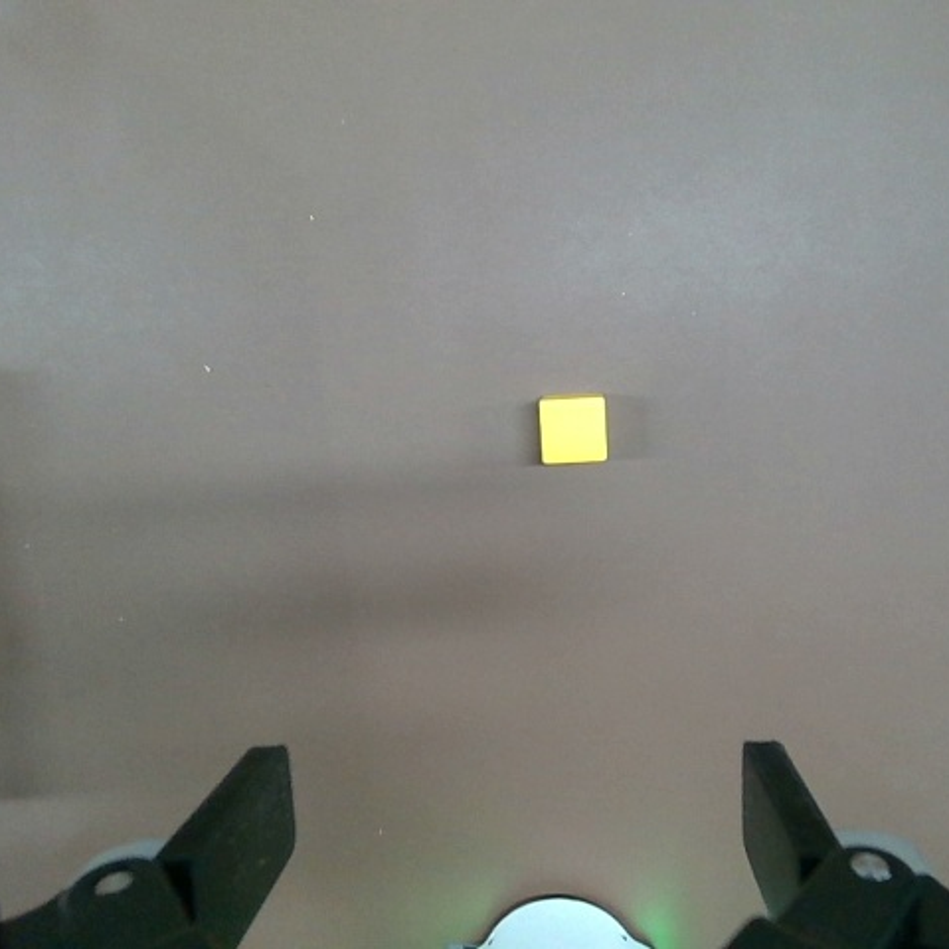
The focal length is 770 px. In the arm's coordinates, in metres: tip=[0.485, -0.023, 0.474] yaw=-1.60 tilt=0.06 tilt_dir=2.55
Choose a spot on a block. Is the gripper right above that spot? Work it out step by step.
Block: pixel (574, 428)
Spot straight below the gripper: (568, 459)
Error right in the picture ≈ 0.004 m
Error up in the picture ≈ 0.024 m
Picture right, in the arm's axes = (cos(yaw), sin(yaw)) = (cos(-1.60), sin(-1.60)) = (-0.029, -1.000)
Picture up, in the arm's axes = (-sin(yaw), cos(yaw)) = (1.000, -0.029)
Move = error right × picture right + error up × picture up = 0.004 × (-0.029, -1.000) + 0.024 × (1.000, -0.029) = (0.024, -0.005) m
Target = tip + move = (0.485, -0.023) + (0.024, -0.005) = (0.509, -0.028) m
Length of the move = √(0.024² + (-0.005)²) = 0.025 m
Lined up (within 0.02 m)? 0.025 ≥ 0.02, so no
